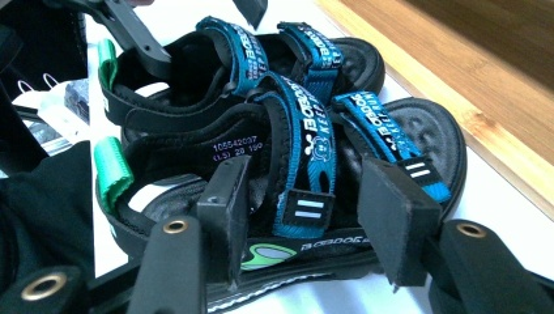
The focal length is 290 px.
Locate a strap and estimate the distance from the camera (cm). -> (307,172), 9.8 centimeters
